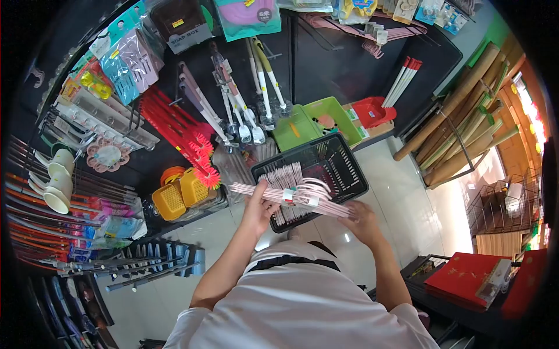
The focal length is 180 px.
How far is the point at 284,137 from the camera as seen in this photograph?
112.3 centimetres

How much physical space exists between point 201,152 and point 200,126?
0.565 ft

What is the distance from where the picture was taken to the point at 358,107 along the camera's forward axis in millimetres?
1447

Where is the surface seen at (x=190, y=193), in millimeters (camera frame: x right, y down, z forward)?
(-627, 79, 1136)

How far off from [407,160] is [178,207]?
2.159m

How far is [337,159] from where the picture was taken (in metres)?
0.924

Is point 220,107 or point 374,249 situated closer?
point 374,249

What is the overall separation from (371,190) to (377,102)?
32.61 inches

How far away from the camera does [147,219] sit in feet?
3.827

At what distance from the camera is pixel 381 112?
1.346 meters

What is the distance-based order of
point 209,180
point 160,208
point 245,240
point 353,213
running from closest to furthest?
point 245,240, point 353,213, point 209,180, point 160,208

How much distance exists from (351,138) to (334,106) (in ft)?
0.939

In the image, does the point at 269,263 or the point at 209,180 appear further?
the point at 209,180

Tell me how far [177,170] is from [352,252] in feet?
4.891

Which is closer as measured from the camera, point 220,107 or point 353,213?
point 353,213

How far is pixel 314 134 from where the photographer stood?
1159 millimetres

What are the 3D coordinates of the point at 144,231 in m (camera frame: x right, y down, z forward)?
(-1.083, 0.387, 1.083)

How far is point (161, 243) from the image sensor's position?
127.8 cm

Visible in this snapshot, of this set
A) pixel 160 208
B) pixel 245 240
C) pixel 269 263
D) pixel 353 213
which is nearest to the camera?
pixel 269 263

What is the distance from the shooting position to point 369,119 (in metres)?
1.447

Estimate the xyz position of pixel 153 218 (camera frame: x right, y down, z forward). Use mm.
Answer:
(-1051, 302, 1192)

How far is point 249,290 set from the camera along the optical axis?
0.256 meters

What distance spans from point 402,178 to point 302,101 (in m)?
1.274
